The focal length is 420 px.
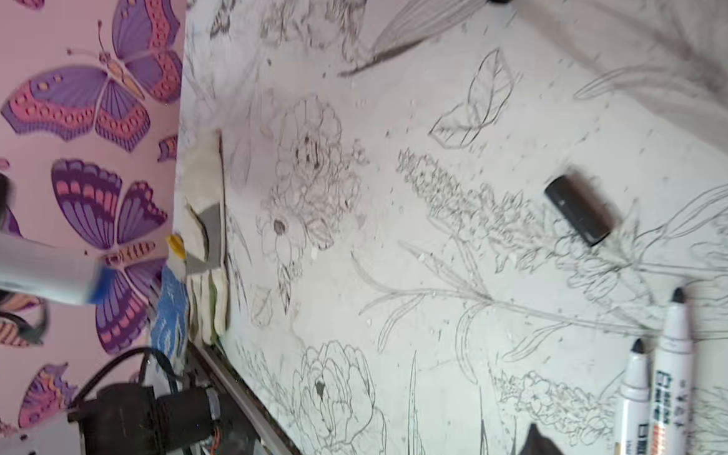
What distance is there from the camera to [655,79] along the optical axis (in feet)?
0.603

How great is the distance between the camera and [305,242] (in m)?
0.400

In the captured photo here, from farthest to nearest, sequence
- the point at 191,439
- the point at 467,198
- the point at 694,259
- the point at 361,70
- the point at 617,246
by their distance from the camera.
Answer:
the point at 191,439 > the point at 361,70 > the point at 467,198 > the point at 617,246 > the point at 694,259

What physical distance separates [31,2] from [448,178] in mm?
633

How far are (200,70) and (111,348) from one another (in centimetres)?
48.5

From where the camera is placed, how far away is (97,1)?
0.620 meters

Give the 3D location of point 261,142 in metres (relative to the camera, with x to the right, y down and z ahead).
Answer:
(-0.109, -0.086, 0.461)

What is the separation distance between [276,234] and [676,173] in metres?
0.348

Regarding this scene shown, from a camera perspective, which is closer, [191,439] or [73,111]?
[191,439]

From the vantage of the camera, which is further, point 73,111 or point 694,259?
point 73,111

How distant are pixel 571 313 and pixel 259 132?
363 millimetres

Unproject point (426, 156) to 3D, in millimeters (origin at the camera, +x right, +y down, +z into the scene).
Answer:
(43, -46, 287)

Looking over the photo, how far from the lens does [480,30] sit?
0.253m

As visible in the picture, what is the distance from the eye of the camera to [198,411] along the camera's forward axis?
1.686 feet

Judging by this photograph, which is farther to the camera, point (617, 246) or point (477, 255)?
point (477, 255)

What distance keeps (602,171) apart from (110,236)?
2.415 ft

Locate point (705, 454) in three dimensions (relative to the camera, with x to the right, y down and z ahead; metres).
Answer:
(0.146, 0.090, 0.173)

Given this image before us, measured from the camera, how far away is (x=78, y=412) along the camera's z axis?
0.443m

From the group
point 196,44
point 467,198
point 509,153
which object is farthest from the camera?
point 196,44

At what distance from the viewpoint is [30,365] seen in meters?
0.690

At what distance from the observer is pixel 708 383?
171 mm

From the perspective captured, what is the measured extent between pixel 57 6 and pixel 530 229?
689 mm

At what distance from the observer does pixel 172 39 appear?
0.691 metres
